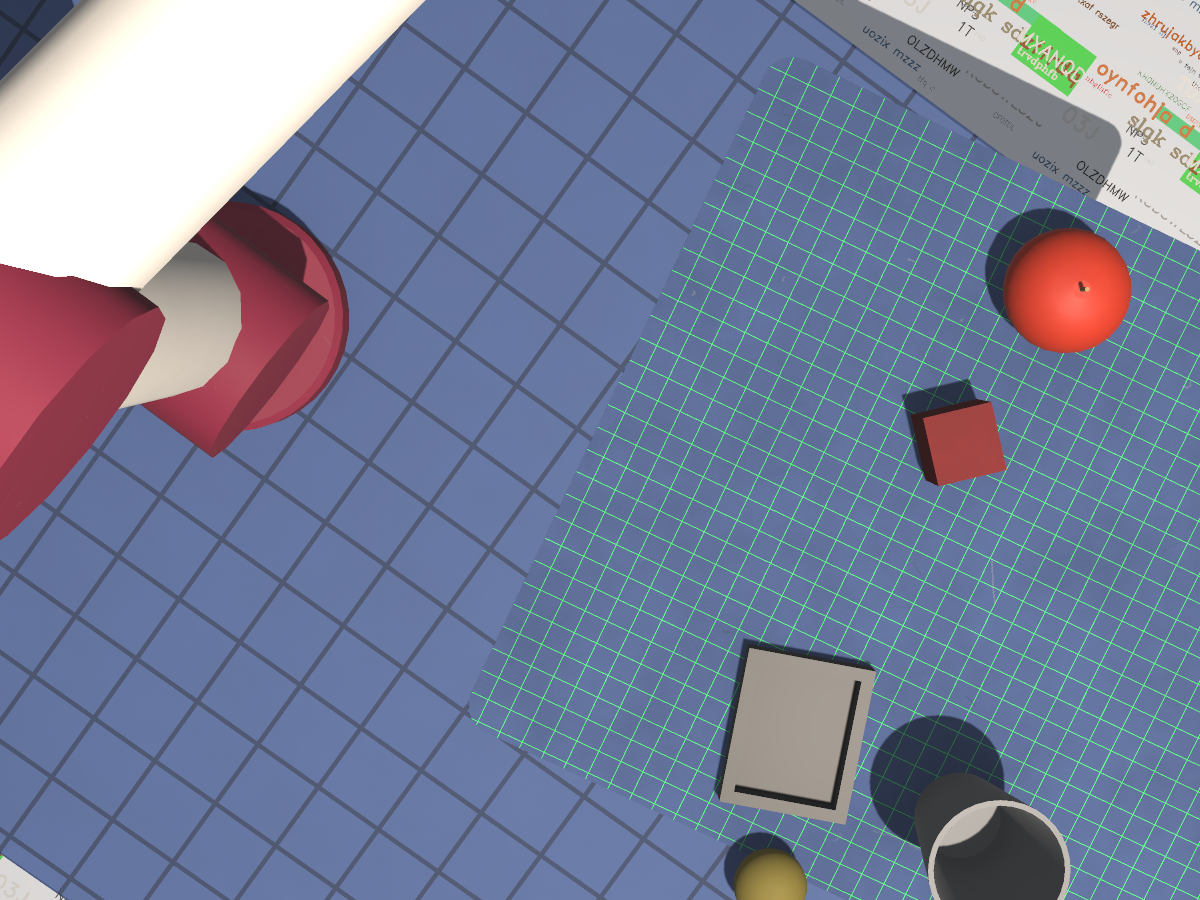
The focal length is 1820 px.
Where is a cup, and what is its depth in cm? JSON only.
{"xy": [988, 843], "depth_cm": 107.9}
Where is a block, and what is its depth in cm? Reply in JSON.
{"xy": [958, 442], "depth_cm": 102.6}
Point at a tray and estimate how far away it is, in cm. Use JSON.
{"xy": [796, 734], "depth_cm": 107.5}
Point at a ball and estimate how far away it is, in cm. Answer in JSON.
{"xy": [770, 877], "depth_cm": 104.3}
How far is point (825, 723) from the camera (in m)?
1.074
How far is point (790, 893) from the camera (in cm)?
104.3
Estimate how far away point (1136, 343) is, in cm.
106.3
